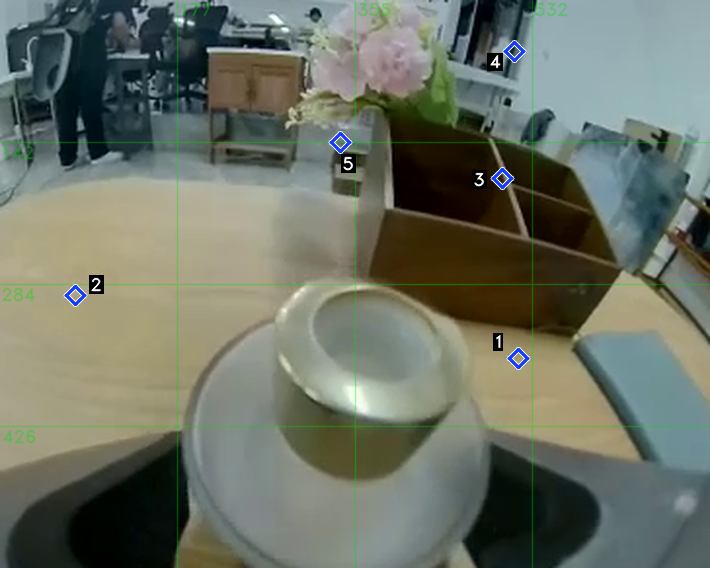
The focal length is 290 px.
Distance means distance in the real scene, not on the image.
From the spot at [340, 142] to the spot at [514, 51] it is 292.8 cm.
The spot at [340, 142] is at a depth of 203.3 cm.
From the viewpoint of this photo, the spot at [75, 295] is 14.2 cm away.
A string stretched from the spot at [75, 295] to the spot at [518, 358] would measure 30.1 cm.
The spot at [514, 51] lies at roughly 292.7 cm from the camera.
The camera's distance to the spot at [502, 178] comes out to 21.1 cm.
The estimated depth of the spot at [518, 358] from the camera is 19.0 cm.
